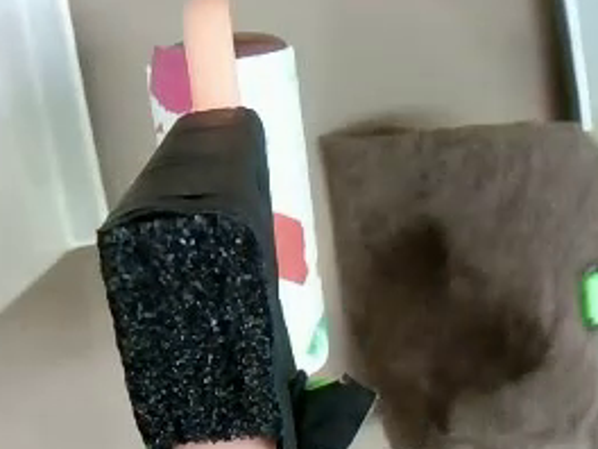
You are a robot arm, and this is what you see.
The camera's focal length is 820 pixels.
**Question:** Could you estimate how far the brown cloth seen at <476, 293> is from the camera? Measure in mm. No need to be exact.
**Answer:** I'd say 352 millimeters.

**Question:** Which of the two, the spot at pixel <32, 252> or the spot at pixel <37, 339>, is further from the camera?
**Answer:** Probably the spot at pixel <37, 339>.

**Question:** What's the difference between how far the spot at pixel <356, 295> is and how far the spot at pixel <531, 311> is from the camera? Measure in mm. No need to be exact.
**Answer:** by 62 millimeters

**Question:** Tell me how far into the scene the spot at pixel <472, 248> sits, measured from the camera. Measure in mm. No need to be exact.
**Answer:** About 349 millimeters from the camera.

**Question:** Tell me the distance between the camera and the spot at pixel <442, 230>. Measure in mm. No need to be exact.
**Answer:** Its depth is about 357 millimeters.

